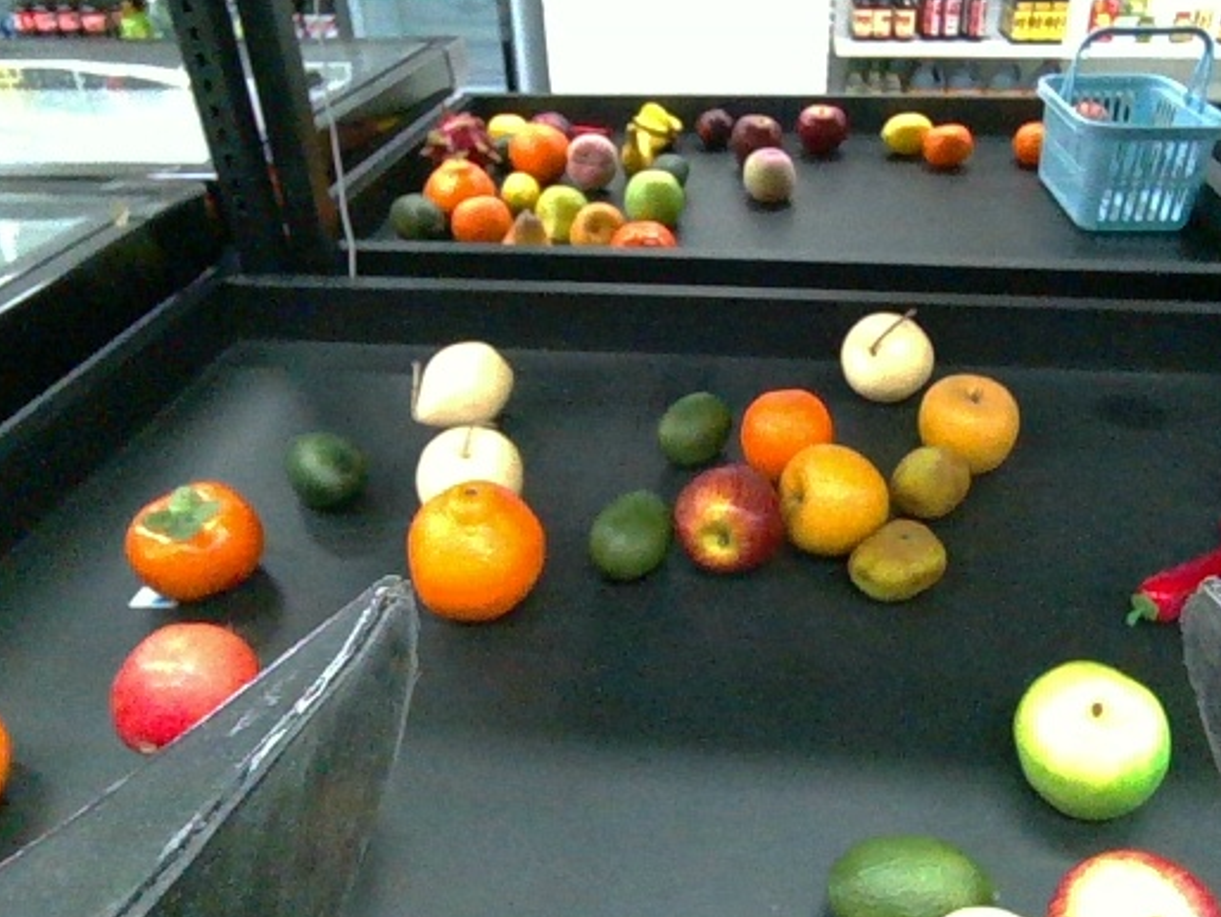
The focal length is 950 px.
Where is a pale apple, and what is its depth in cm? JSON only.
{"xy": [1091, 725], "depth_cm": 53.0}
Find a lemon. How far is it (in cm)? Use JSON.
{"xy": [908, 129], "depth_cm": 166.3}
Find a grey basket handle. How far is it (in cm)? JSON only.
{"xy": [1198, 89], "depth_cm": 145.4}
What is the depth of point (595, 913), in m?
0.499
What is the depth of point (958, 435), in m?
0.808
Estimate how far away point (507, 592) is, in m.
0.657
